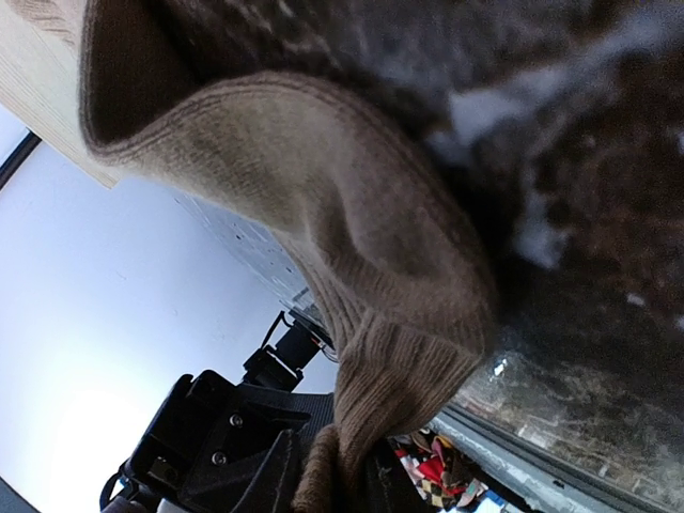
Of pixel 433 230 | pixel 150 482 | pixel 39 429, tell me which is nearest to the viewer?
pixel 433 230

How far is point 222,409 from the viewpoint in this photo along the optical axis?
161mm

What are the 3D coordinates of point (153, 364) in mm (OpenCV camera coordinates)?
(-410, 248, 745)

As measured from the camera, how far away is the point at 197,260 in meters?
0.78

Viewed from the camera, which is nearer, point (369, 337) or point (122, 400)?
point (369, 337)

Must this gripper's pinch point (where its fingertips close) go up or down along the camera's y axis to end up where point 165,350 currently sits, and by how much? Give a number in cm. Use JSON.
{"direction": "down", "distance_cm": 16.0}

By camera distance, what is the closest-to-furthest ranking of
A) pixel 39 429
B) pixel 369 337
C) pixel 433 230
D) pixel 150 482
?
pixel 433 230, pixel 369 337, pixel 150 482, pixel 39 429

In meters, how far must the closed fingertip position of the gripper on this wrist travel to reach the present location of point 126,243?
0.80

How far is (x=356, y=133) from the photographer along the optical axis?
4.2 cm

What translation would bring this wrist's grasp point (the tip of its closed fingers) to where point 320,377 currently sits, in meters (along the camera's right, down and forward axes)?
(-0.029, 0.222, 0.704)

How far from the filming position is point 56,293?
0.69 metres

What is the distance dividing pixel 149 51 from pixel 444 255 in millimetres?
67

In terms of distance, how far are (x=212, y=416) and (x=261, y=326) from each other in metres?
0.67

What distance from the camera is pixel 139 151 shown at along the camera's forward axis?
6.4 centimetres

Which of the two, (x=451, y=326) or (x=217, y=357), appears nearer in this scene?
(x=451, y=326)

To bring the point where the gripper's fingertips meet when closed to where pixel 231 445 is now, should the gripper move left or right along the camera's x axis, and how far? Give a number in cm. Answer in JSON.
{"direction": "left", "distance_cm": 4.4}

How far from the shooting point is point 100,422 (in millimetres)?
699

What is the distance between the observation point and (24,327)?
0.66 m

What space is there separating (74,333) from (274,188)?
88.6cm

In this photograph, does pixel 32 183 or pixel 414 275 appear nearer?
pixel 414 275

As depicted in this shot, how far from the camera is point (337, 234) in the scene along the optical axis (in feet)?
0.21

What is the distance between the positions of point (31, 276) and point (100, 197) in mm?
266

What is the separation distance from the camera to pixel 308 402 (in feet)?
0.43

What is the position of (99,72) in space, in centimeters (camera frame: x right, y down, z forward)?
(-4.6, -3.7, 5.6)

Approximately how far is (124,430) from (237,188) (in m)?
0.91

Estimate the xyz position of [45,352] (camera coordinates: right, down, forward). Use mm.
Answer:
(-689, 229, 672)

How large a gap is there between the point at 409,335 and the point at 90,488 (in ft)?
3.48
